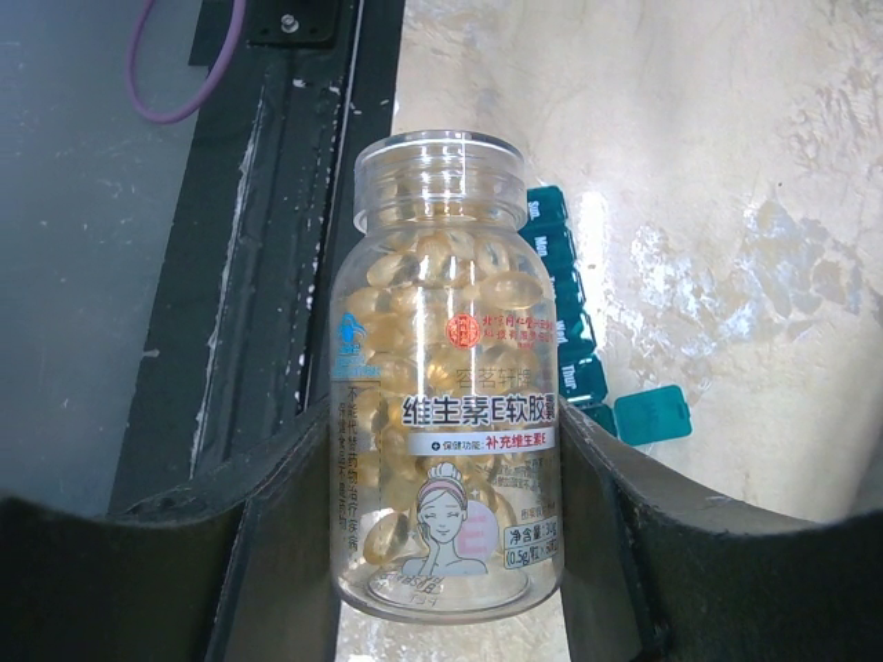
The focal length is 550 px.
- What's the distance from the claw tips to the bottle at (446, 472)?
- The gap is 5.3 cm.
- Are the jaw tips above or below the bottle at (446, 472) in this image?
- The jaw tips appear above the bottle at (446, 472) in the image.
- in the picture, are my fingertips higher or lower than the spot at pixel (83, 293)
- In the picture, the fingertips appear lower than the spot at pixel (83, 293).
